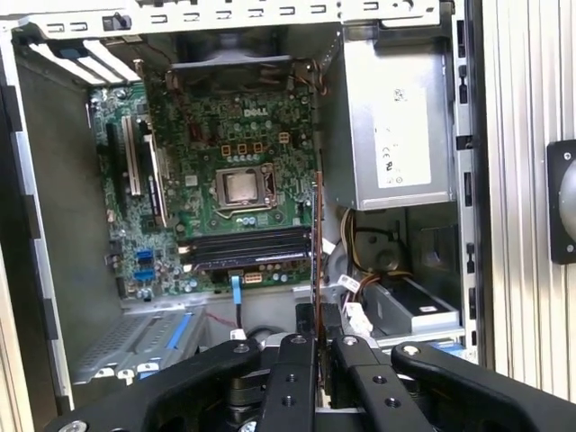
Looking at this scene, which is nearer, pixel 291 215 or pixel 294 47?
pixel 294 47

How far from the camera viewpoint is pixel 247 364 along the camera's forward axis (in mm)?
109

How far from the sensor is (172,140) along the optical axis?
1.263 feet

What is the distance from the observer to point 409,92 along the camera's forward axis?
0.273 m

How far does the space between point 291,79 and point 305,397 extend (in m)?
0.344

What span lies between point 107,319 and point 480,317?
364 millimetres

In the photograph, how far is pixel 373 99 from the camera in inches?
10.70

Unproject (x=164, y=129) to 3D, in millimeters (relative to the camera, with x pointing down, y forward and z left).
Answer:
(-93, 362, 127)

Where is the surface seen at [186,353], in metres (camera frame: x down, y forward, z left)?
(0.124, 0.328, 0.094)

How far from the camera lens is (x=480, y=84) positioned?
0.262 meters

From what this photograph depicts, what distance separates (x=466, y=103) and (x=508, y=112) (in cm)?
22.7

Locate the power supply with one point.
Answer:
(387,126)

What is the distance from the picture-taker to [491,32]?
0.425 meters

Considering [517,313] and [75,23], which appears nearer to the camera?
[75,23]

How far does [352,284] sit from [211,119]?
248 millimetres

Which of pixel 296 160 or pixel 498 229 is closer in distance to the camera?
pixel 296 160

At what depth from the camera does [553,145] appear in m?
0.441

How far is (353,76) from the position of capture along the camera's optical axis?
26.9cm
